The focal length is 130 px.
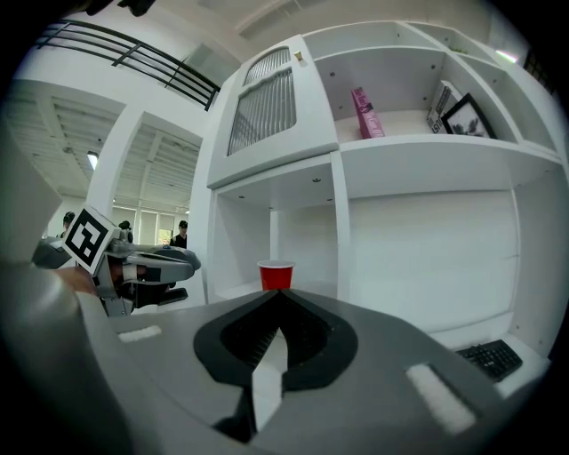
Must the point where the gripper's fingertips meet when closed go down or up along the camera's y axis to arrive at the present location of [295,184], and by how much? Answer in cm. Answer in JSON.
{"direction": "up", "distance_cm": 13.1}

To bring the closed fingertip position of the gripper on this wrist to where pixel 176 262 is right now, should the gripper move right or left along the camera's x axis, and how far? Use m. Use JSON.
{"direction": "left", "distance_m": 0.139}

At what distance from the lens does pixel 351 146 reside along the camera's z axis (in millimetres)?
160

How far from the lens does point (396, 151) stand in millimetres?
145

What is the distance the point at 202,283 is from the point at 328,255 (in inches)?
28.27

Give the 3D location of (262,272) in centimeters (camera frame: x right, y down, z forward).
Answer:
(-4.0, 8.6, 23.9)

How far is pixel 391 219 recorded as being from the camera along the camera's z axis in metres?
0.331

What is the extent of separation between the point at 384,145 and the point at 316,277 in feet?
1.413

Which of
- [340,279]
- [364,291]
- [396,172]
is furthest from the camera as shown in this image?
[364,291]

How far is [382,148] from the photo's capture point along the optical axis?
0.481ft

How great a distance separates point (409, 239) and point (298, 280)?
0.395 meters

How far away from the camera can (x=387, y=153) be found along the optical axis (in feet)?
0.503

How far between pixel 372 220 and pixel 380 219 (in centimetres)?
2.7

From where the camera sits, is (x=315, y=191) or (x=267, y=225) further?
(x=267, y=225)

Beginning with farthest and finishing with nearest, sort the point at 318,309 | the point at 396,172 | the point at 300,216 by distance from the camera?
1. the point at 300,216
2. the point at 396,172
3. the point at 318,309

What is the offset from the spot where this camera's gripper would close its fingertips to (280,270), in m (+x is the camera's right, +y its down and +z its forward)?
(0.000, 0.025, 0.121)

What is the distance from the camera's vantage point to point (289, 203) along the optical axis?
36.8 cm

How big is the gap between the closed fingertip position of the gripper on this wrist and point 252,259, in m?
0.293

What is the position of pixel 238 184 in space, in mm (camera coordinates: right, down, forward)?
(-92, -83, 255)

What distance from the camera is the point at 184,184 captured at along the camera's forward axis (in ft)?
9.214

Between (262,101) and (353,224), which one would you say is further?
(353,224)

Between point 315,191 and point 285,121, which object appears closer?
point 285,121

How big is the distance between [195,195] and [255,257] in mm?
1096

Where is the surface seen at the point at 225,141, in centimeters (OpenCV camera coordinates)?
(-14.5, -20.6, 28.3)

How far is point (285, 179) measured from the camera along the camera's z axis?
0.230 m

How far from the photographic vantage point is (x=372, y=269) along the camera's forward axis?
0.346 m

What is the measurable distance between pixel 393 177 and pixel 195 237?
1.256 m
